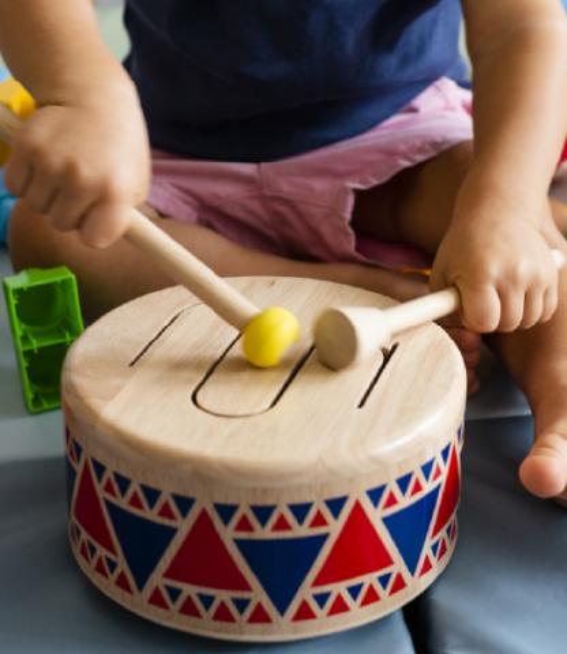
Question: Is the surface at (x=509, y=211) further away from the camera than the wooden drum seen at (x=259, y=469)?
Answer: Yes

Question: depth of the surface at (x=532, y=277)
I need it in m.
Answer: 0.687 m

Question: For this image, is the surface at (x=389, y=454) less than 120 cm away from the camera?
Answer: Yes

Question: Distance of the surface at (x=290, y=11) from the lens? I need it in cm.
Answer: 85.0 cm

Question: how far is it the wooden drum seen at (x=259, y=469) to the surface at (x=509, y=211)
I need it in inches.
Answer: 7.8 in

